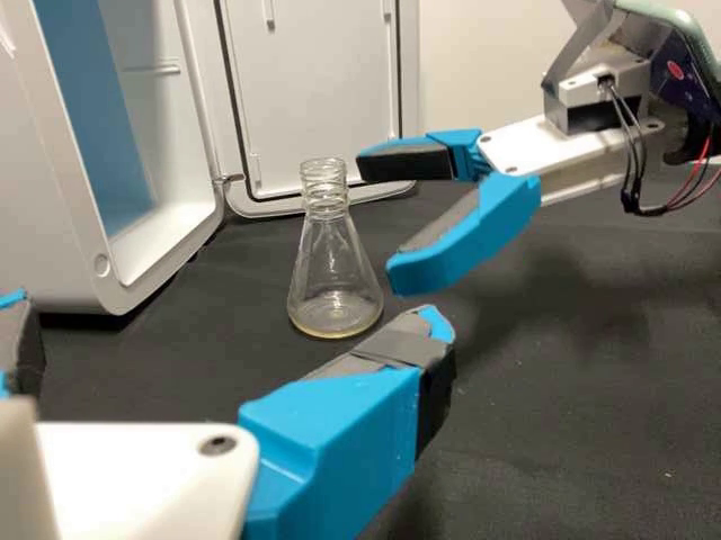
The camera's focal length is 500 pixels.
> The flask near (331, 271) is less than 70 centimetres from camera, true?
Yep.
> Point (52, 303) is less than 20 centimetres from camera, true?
Nope.
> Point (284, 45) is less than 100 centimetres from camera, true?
Yep.
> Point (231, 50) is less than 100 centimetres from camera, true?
Yep.
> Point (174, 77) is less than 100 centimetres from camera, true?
Yep.
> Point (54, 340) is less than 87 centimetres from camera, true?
Yep.
